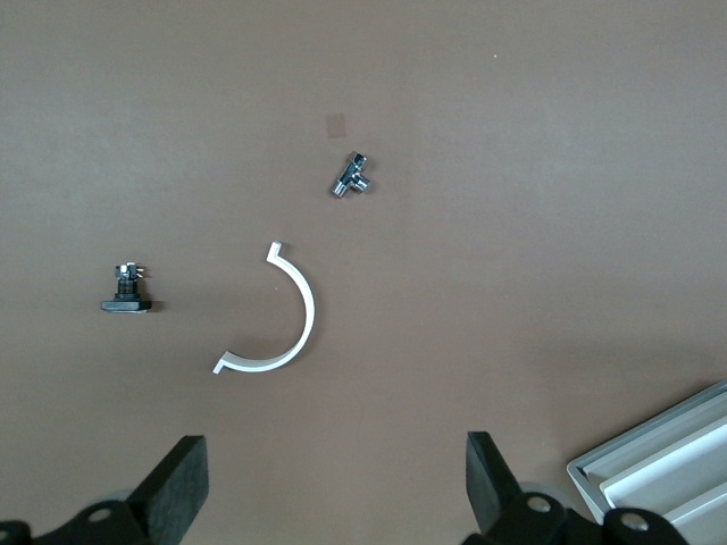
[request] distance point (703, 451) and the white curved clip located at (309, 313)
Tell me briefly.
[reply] Straight line: 50.9 centimetres.
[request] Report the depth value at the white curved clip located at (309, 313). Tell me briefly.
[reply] Roughly 58.1 centimetres.
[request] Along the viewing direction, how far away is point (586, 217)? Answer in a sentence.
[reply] Point (586, 217) sits about 57.6 centimetres away.
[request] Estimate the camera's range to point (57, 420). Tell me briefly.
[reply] Roughly 61.4 centimetres.
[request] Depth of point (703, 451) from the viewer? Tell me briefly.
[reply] 52.4 centimetres from the camera.
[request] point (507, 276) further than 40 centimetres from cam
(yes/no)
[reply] Yes.
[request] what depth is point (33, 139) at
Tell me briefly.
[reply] 56.0 centimetres.
